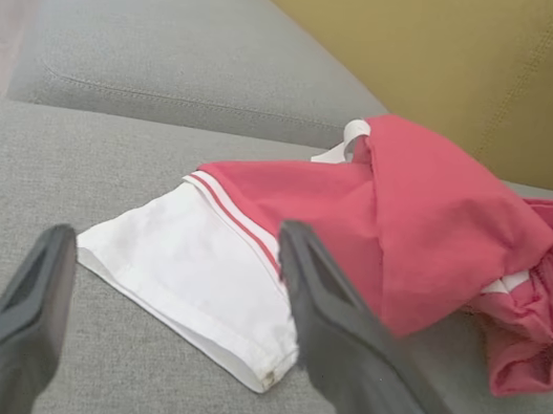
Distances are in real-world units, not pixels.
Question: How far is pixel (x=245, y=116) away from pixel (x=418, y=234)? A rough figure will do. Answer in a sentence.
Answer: The real-world distance between pixel (x=245, y=116) and pixel (x=418, y=234) is approximately 43 centimetres.

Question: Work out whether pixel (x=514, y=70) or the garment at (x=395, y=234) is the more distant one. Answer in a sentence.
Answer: Comparing the garment at (x=395, y=234) and pixel (x=514, y=70), the more distant object is pixel (x=514, y=70).

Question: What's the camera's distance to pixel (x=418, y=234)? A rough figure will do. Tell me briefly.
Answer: Along the camera's viewing axis, pixel (x=418, y=234) is 27 centimetres out.

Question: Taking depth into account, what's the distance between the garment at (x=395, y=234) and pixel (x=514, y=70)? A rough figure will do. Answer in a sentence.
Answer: The actual distance between the garment at (x=395, y=234) and pixel (x=514, y=70) is close to 55 centimetres.

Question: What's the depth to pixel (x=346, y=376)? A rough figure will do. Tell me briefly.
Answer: The depth at pixel (x=346, y=376) is 8 centimetres.

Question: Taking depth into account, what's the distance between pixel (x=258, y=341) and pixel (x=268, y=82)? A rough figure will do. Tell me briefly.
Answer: The distance of pixel (x=258, y=341) from pixel (x=268, y=82) is about 51 centimetres.

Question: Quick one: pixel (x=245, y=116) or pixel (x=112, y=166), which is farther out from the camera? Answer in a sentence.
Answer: Out of pixel (x=112, y=166) and pixel (x=245, y=116), the one further from the camera is pixel (x=245, y=116).

